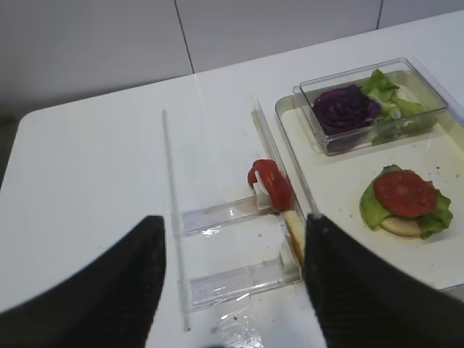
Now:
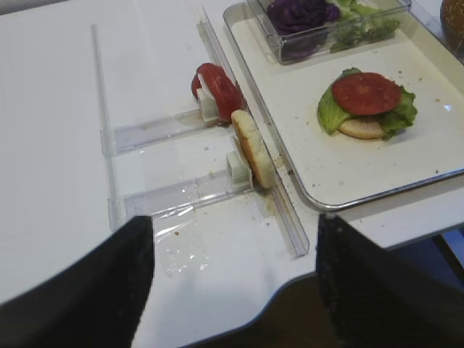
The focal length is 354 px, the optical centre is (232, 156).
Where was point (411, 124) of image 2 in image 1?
[447, 226]
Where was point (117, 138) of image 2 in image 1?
[185, 221]
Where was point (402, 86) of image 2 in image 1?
[438, 190]
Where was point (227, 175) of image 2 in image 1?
[278, 264]
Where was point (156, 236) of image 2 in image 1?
[219, 320]
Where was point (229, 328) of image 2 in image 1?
out of view
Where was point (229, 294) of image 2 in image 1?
out of view
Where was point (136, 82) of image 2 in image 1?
[199, 167]
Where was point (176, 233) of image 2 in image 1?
[235, 318]
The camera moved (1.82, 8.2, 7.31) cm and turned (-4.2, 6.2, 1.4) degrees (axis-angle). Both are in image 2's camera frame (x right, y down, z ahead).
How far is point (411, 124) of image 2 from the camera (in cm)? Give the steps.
Match in image 1: (447, 226)
Lens distortion: small
Without the rotation = (447, 226) rotated by (4.2, -6.2, -1.4) degrees = (397, 192)
Parallax in y = 192 − 124 = 68 px
Pixels from centre = 192 − 156 = 36 px
Depth = (focal length × move down − pixels from centre × move ahead) ÷ parallax = (354 × 8.2 − 36 × 7.31) ÷ 68 = (2902.8 − 263.16) ÷ 68 = 2639.64 ÷ 68 = 38.8 cm
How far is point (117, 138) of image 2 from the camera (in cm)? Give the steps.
Match in image 1: (185, 221)
Lens distortion: small
Without the rotation = (185, 221) rotated by (4.2, -6.2, -1.4) degrees = (147, 197)
Parallax in y = 197 − 138 = 59 px
Pixels from centre = 197 − 156 = 41 px
Depth = (focal length × move down − pixels from centre × move ahead) ÷ parallax = (354 × 8.2 − 41 × 7.31) ÷ 59 = (2902.8 − 299.71) ÷ 59 = 2603.09 ÷ 59 = 44.1 cm
